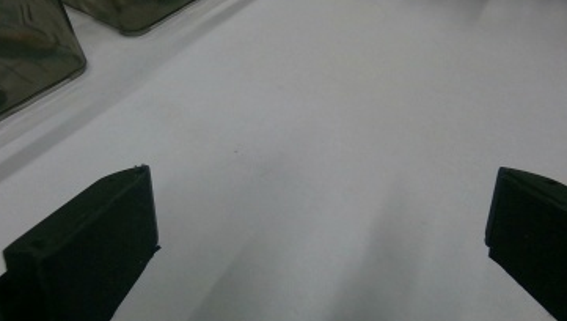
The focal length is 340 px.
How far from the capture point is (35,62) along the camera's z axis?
0.532 feet

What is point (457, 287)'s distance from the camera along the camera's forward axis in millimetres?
130

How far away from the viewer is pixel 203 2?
238 millimetres

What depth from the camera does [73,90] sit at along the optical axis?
17.8 cm

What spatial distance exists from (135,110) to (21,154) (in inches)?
2.03

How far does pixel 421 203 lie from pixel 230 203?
85mm

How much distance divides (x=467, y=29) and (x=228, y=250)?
0.768 ft

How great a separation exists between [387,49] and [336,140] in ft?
0.30

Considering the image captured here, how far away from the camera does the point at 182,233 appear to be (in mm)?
136

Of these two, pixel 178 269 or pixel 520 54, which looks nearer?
pixel 178 269

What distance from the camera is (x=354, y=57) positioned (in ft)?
0.70

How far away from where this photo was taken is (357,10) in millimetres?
250

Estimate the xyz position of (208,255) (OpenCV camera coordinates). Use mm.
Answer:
(-29, 36, 131)

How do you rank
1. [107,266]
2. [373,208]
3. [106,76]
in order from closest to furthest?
[107,266]
[373,208]
[106,76]

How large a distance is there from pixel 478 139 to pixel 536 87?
73 millimetres

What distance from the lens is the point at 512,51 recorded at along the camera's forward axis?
0.767 feet

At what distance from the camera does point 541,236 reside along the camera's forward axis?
0.07m

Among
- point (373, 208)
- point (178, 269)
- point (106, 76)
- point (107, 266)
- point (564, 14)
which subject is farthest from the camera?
point (564, 14)

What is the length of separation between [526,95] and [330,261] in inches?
6.71

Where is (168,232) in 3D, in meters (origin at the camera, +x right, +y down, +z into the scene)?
(-0.045, 0.028, 0.136)

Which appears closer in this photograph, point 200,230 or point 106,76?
point 200,230

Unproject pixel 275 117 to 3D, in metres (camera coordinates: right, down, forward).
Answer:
(-0.004, -0.022, 0.178)

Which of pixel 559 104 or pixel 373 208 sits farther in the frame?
pixel 559 104
